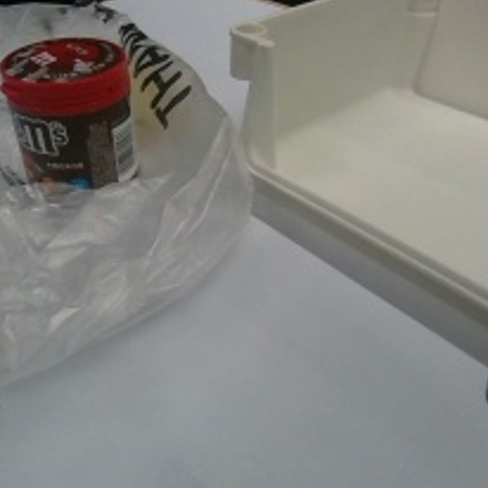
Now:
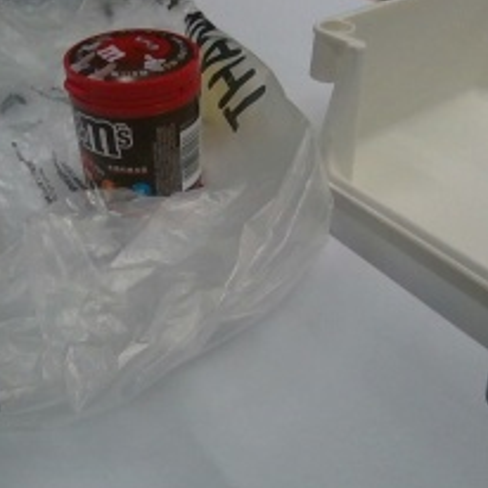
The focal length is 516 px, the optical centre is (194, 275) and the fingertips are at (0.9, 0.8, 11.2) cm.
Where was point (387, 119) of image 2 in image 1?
[308, 115]
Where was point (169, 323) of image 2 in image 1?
[98, 290]
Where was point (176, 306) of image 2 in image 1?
[105, 276]
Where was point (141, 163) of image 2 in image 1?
[77, 159]
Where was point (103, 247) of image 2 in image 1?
[41, 234]
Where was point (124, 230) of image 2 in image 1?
[62, 219]
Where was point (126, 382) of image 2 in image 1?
[59, 343]
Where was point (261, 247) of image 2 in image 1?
[183, 222]
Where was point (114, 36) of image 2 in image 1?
[47, 44]
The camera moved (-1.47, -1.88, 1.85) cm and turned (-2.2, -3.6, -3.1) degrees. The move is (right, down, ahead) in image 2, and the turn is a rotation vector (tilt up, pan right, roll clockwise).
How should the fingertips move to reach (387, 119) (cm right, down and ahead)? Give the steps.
Same point in image 1: (308, 115)
Lens distortion: small
Without the rotation = (308, 115) rotated by (2.2, 3.6, 3.1) degrees = (354, 98)
Parallax in x = 354 − 387 = -33 px
Pixels from centre = 354 − 194 = 160 px
Depth = (focal length × move right − pixels from centre × move ahead) ÷ parallax = (516 × (-1.47) − 160 × 1.85) ÷ (-33) = (-758.52 − 296) ÷ (-33) = -1054.52 ÷ (-33) = 32.0 cm
Right of the camera = (x − centre x) × depth ÷ focal length = (387 − 194) × 32.0 ÷ 516 = 12.0 cm
Down from the camera = (y − centre y) × depth ÷ focal length = (119 − 275) × 32.0 ÷ 516 = -9.7 cm
Offset = (right, down, depth) − fingertips = (12.0, -9.7, 32.0) − (0.9, 0.8, 11.2) = (11.1, -10.5, 20.8) cm
If I closed now, would that point be between the fingertips? no
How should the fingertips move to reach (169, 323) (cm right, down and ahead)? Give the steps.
Same point in image 1: (98, 290)
Lens distortion: small
Without the rotation = (98, 290) rotated by (2.2, 3.6, 3.1) degrees = (131, 266)
Parallax in y = 266 − 323 = -57 px
Pixels from centre = 266 − 275 = -9 px
Depth = (focal length × move down − pixels from centre × move ahead) ÷ parallax = (516 × (-1.88) − (-9) × 1.85) ÷ (-57) = (-970.08 − (-16.65)) ÷ (-57) = -953.43 ÷ (-57) = 16.7 cm
Right of the camera = (x − centre x) × depth ÷ focal length = (169 − 194) × 16.7 ÷ 516 = -0.8 cm
Down from the camera = (y − centre y) × depth ÷ focal length = (323 − 275) × 16.7 ÷ 516 = 1.6 cm
Offset = (right, down, depth) − fingertips = (-0.8, 1.6, 16.7) − (0.9, 0.8, 11.2) = (-1.7, 0.8, 5.5) cm
If I closed now, would that point be between the fingertips? no
